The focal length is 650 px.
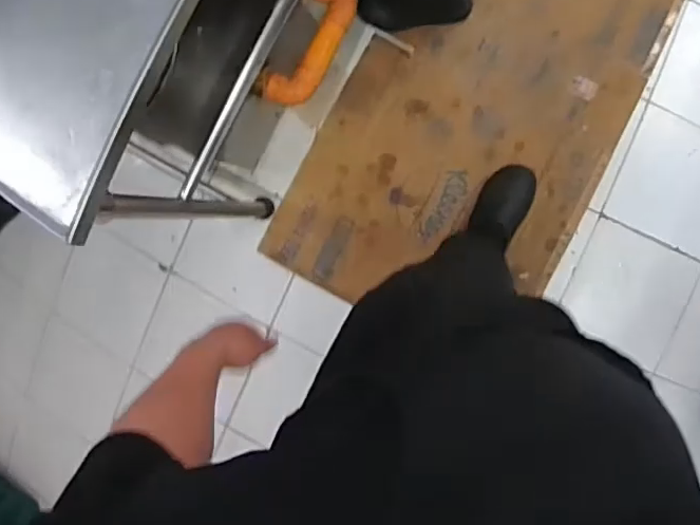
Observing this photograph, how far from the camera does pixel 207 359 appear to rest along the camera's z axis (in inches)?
26.03

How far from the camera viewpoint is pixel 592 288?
1.423 meters

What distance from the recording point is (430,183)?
4.811 ft

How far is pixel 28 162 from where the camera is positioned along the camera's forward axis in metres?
0.774

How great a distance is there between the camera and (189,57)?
46.28 inches

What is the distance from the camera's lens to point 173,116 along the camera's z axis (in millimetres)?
1273

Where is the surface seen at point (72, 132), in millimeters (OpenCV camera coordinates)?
(-357, -151, 768)

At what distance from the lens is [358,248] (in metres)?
1.487

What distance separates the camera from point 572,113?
4.548 feet

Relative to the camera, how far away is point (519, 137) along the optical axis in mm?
1412
